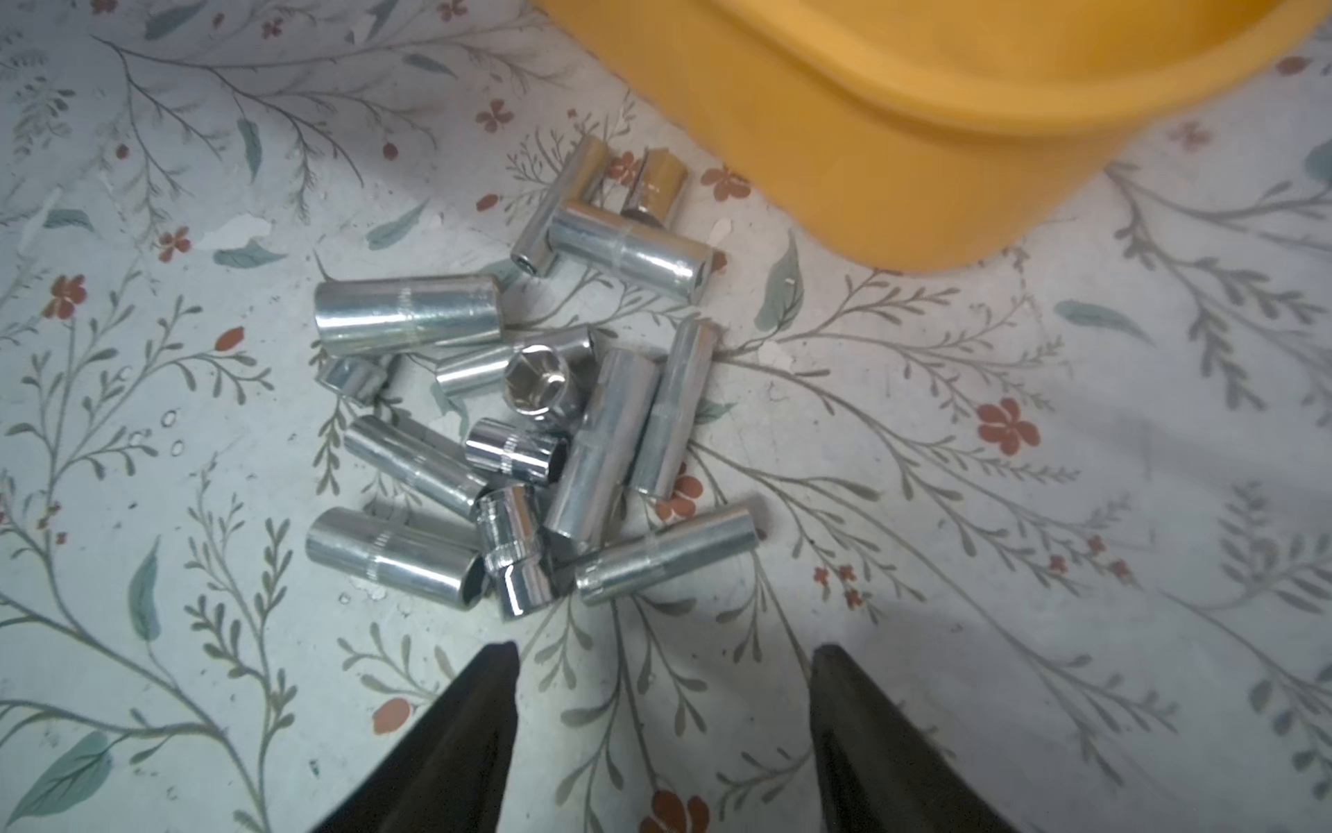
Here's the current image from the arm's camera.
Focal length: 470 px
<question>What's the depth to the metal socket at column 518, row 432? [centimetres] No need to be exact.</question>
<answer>13</answer>
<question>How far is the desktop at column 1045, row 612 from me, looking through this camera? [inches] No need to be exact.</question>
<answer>4</answer>
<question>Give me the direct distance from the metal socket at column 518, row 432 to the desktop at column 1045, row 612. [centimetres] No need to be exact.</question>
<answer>14</answer>
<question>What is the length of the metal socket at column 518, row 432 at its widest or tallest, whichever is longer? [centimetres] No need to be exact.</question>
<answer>3</answer>
